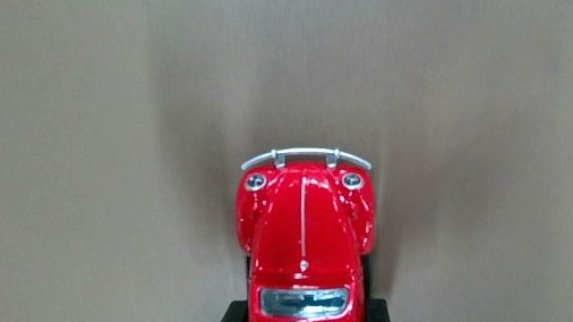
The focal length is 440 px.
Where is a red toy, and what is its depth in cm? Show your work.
Position in the image: (306, 212)
Edges: (249, 286), (365, 286)
Span in the image = 365 - 249 = 116 px
Physical span ≈ 3.5 cm
Distance = focal length * physical span / span in the image = 440 * 3.5 / 116 = 13.3 cm
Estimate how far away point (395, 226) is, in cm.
15.9
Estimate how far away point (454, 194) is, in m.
0.157
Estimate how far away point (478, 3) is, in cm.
14.5
